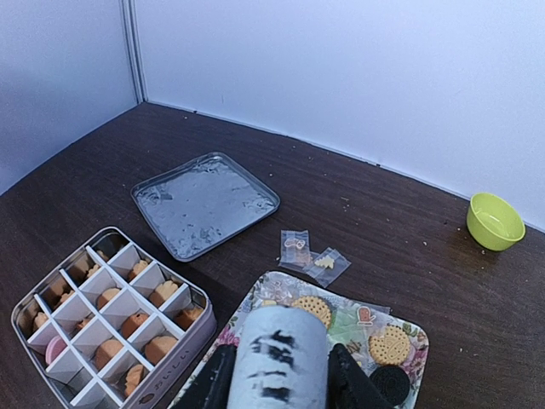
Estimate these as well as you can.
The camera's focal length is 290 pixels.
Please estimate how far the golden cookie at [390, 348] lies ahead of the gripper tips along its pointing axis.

11.8 cm forward.

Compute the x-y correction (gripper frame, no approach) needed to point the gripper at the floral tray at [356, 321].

Move 8.5 cm right and 14.8 cm down.

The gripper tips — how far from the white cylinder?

3.6 cm from the fingertips.

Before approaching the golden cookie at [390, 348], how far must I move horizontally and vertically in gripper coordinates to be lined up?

It's 11.9 cm right and 16.2 cm down.

